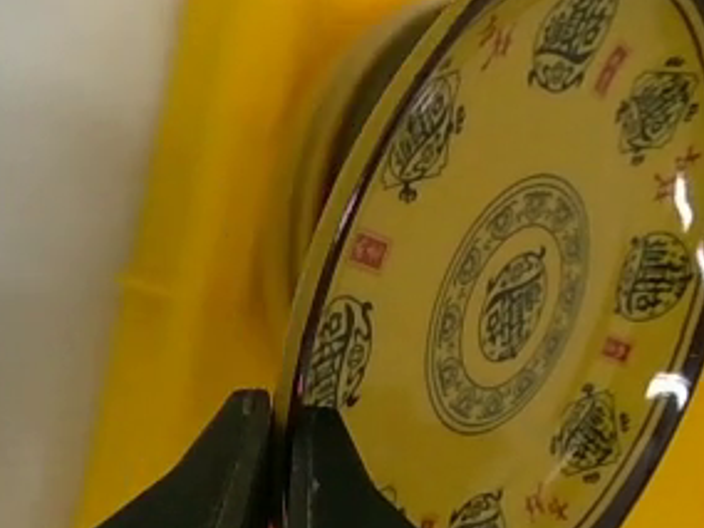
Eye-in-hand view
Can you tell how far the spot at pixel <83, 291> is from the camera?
10.0 in
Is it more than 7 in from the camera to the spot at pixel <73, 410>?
yes
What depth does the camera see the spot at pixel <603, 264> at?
8.1 in
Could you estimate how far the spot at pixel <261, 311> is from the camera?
11.1 in
